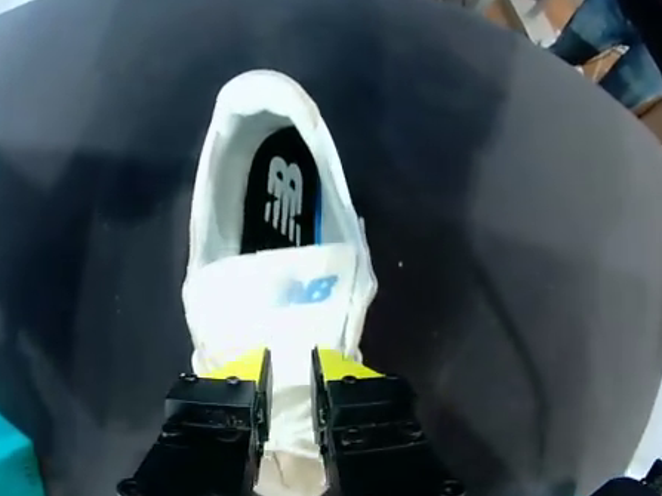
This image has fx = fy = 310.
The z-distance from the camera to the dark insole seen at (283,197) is 7.9 in.
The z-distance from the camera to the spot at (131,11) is 9.7 in.
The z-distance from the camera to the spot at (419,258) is 10.0 in.
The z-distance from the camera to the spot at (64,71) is 9.1 in.
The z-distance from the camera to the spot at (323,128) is 6.0 in.
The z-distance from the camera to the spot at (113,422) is 8.3 in.
